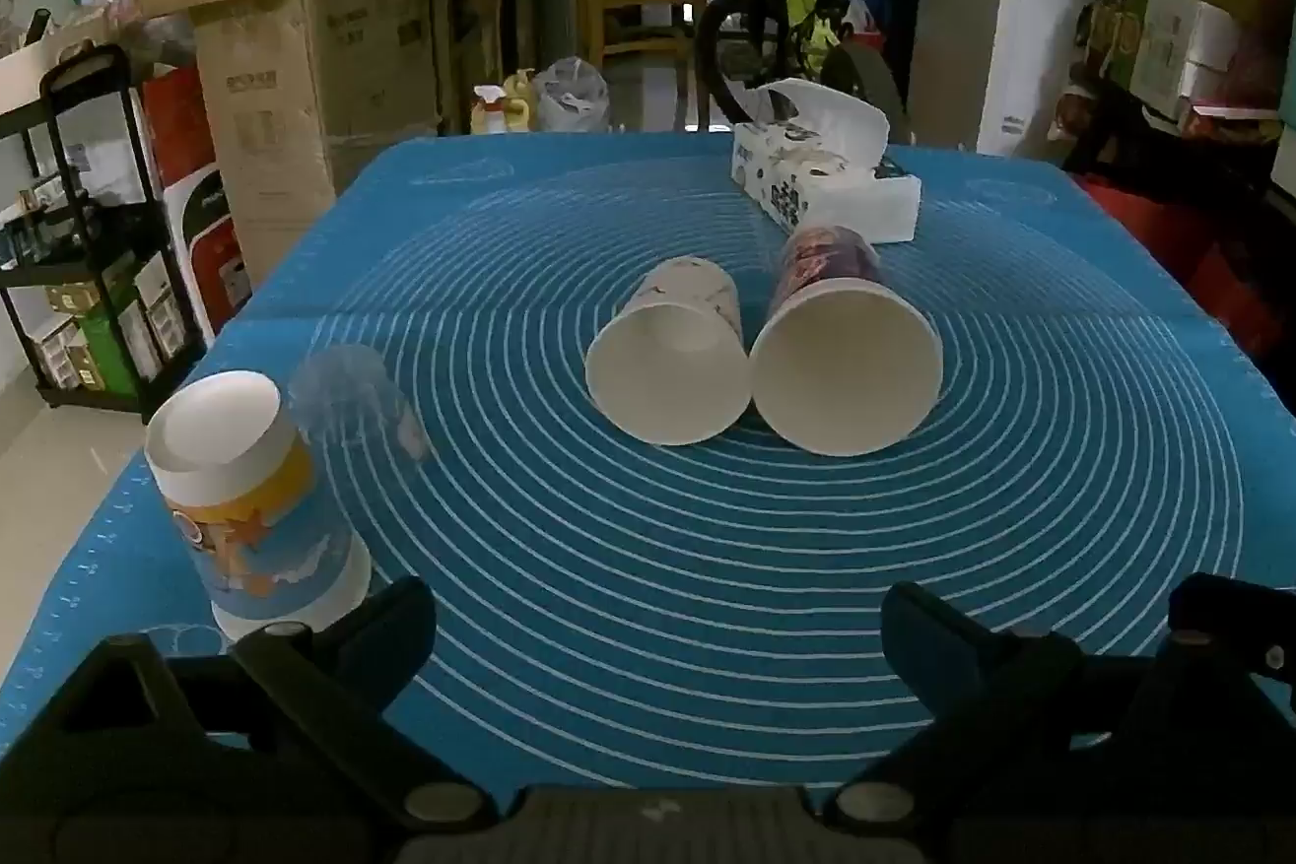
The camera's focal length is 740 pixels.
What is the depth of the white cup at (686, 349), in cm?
30.9
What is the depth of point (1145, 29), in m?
0.918
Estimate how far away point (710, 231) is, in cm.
49.6
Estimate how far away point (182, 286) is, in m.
1.048
